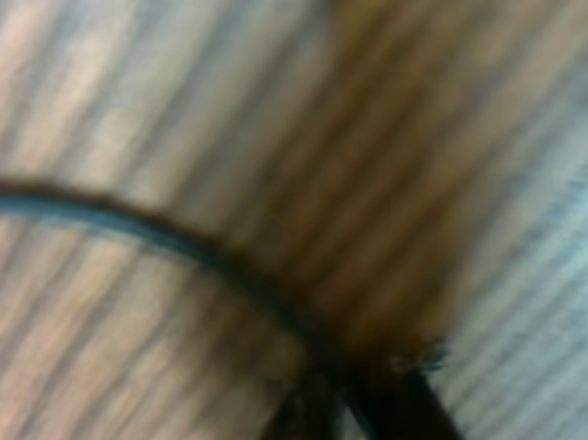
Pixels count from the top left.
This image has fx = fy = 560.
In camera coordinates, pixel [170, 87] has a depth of 8.2 centimetres.
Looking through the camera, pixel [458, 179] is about 7.9 centimetres away.
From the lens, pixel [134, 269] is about 9.6 centimetres away.
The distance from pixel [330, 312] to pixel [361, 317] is 0.5 centimetres.
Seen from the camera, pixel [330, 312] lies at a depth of 9.3 centimetres.
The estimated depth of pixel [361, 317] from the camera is 9.2 centimetres.
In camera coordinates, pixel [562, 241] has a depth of 8.0 centimetres.
